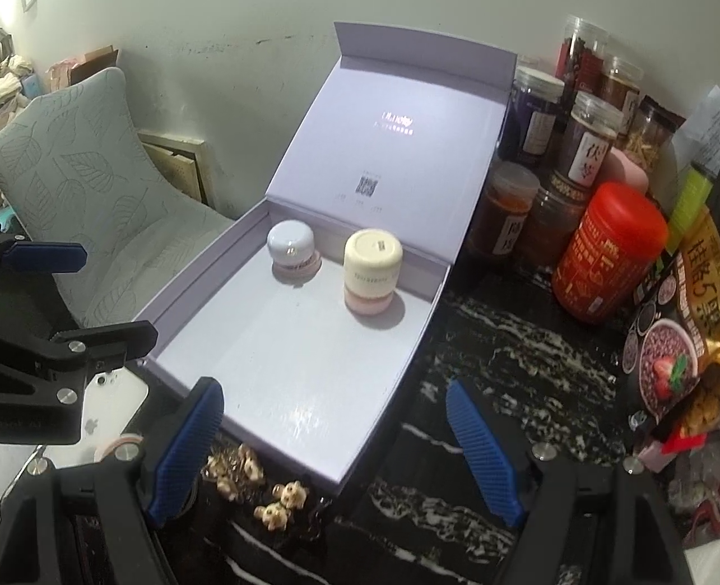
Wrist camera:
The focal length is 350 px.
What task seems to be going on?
packing or unpacking small containers
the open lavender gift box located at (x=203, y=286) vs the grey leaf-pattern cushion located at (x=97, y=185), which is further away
the grey leaf-pattern cushion
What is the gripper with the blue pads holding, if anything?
nothing
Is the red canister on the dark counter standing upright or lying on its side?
The red canister is standing upright.
